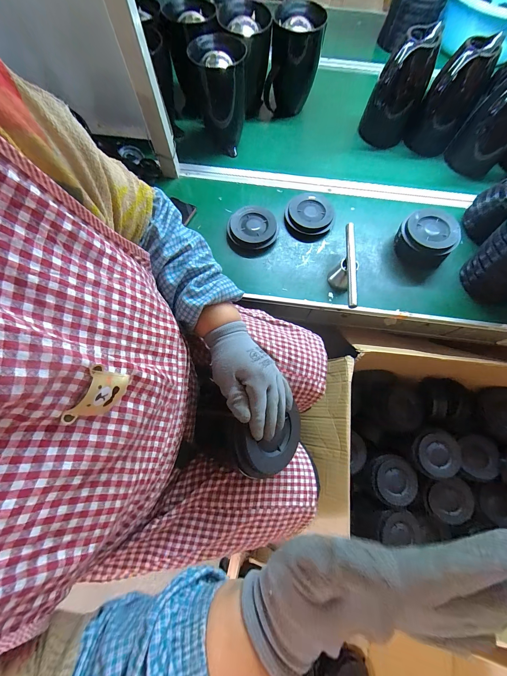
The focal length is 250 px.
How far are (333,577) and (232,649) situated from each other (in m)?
0.094

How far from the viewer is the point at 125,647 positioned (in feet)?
0.591

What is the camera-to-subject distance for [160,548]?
1.098 feet

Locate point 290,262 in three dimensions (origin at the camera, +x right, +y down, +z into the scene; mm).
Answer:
(89, -180, 598)

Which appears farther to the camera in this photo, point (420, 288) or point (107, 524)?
point (420, 288)

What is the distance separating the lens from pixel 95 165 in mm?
234

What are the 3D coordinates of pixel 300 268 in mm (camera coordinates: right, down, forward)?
(112, -164, 594)

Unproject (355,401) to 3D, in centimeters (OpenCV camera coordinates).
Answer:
(30.5, 19.1, 75.6)

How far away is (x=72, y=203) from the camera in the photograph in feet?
0.634

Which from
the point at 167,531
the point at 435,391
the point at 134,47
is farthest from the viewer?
the point at 435,391

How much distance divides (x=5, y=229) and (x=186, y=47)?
2.302ft

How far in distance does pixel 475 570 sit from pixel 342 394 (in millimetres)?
411

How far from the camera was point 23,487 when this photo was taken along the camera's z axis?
0.512ft

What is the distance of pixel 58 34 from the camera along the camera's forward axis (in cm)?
46.6

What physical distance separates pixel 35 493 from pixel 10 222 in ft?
0.566

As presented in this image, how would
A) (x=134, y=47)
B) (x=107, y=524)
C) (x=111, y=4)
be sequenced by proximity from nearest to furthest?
1. (x=107, y=524)
2. (x=111, y=4)
3. (x=134, y=47)

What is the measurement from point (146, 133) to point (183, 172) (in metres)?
0.111

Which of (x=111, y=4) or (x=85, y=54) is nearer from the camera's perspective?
(x=111, y=4)

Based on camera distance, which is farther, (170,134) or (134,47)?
(170,134)

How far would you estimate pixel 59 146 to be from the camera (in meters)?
0.202

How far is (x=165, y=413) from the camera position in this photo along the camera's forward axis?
267 millimetres

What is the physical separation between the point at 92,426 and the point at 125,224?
0.213 m

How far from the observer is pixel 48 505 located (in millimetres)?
167
